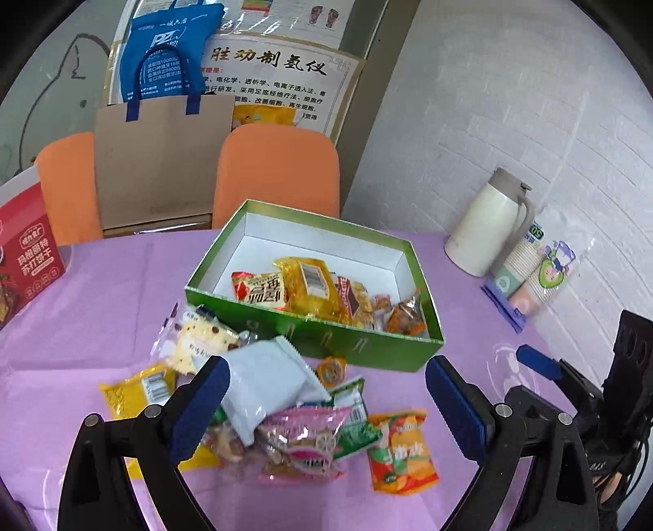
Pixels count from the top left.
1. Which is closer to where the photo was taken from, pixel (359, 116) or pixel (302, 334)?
Pixel (302, 334).
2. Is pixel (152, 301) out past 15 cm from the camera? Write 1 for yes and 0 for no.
1
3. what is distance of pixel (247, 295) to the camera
~28.3 cm.
